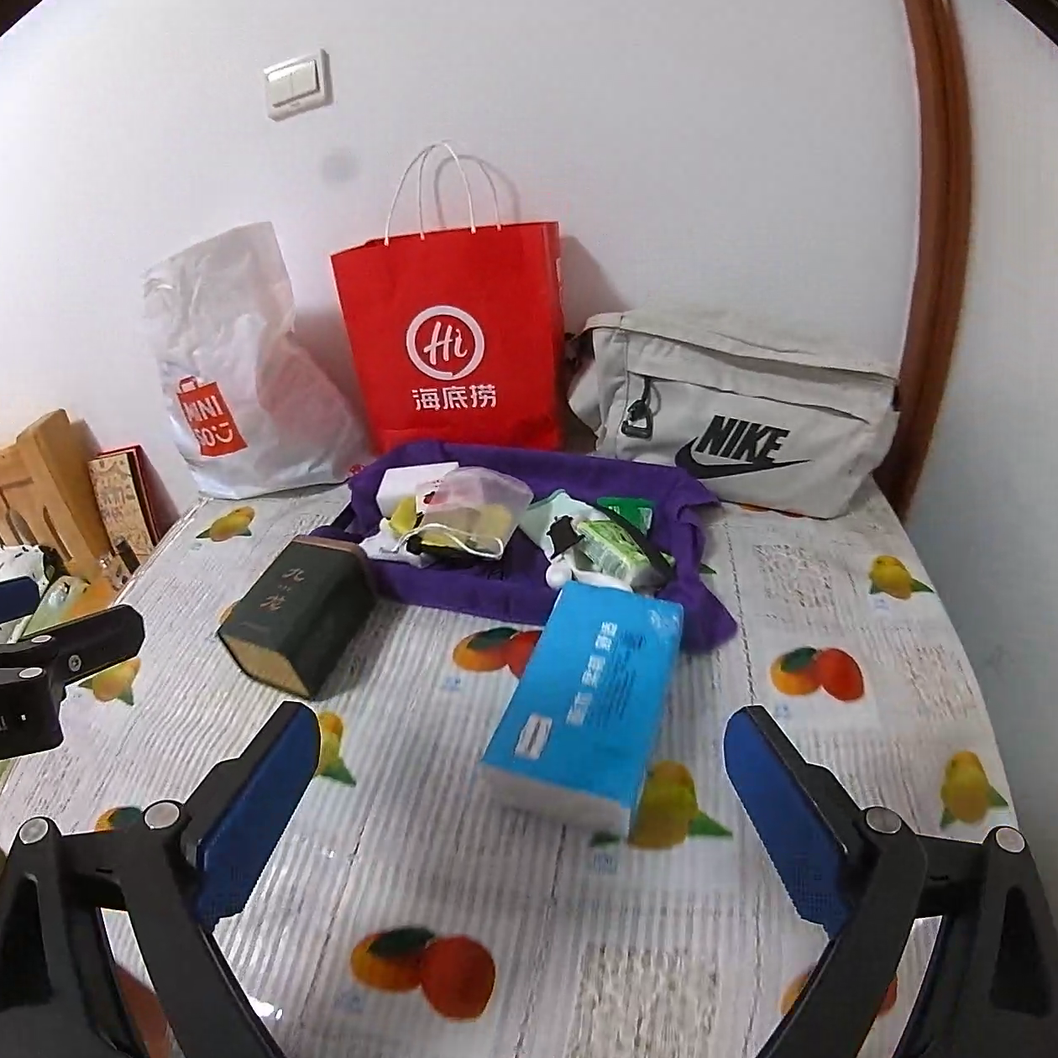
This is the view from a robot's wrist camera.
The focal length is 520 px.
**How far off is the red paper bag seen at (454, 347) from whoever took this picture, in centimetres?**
51.2 centimetres

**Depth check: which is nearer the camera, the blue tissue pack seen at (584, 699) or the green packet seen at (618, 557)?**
The blue tissue pack

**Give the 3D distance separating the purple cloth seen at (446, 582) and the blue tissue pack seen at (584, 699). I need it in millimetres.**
172 millimetres

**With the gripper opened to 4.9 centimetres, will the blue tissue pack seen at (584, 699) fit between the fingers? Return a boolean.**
False

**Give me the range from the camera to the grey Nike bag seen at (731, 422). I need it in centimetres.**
46.9 centimetres

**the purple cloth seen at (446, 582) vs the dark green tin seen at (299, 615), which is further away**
The purple cloth

